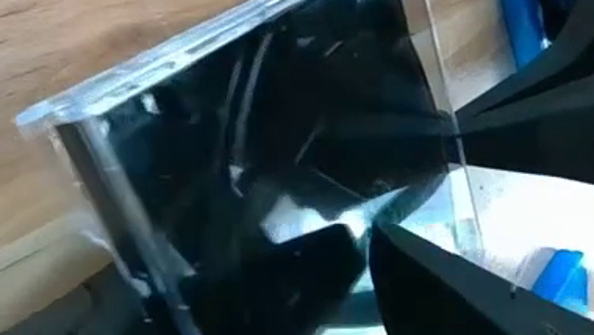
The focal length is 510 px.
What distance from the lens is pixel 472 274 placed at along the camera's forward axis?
83 mm

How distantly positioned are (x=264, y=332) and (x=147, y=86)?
5.7cm

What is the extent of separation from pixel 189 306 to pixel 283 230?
0.029 m

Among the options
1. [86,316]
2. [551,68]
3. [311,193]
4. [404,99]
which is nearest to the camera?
[86,316]

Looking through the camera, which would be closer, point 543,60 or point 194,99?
point 194,99

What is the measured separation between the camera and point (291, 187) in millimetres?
114

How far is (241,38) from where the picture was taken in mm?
104

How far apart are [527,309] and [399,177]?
77 millimetres

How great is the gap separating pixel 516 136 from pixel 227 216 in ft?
0.380

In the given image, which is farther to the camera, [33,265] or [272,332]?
[272,332]

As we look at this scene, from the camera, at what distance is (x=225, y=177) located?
100mm

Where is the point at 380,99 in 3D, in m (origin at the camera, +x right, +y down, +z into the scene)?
(0.022, -0.019, 0.141)

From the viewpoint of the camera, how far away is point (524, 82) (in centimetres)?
18.4

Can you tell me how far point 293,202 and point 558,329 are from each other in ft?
0.197

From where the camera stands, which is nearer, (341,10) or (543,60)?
(341,10)

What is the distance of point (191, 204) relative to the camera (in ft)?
0.305

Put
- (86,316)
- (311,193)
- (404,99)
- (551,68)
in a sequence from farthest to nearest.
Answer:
(551,68), (404,99), (311,193), (86,316)

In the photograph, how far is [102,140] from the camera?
0.078 meters

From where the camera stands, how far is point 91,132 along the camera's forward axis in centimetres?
7.7

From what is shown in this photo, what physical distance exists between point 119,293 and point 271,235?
0.044 m

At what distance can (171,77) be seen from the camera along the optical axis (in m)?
0.090

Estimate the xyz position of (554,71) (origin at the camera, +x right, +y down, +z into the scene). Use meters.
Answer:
(0.088, -0.033, 0.183)

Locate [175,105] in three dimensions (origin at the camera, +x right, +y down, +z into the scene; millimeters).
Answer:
(-22, -11, 91)
